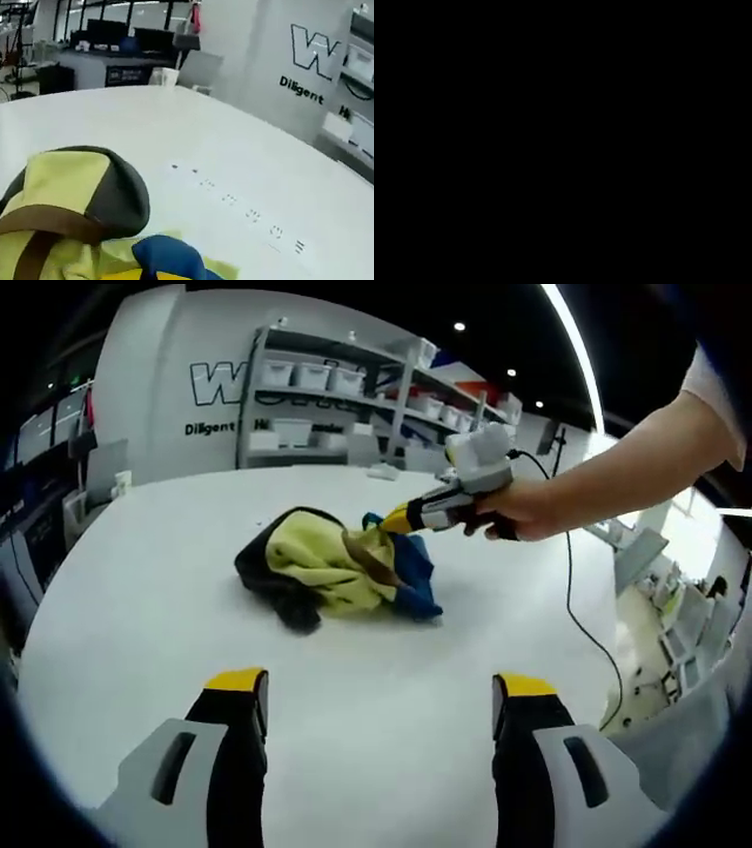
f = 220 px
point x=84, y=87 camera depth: 7.1 feet
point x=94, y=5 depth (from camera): 14.5 feet
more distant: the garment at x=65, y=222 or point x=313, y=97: Point x=313, y=97
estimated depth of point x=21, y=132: 1.1 feet
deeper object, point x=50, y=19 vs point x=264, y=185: Point x=50, y=19
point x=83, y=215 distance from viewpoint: 0.4 feet
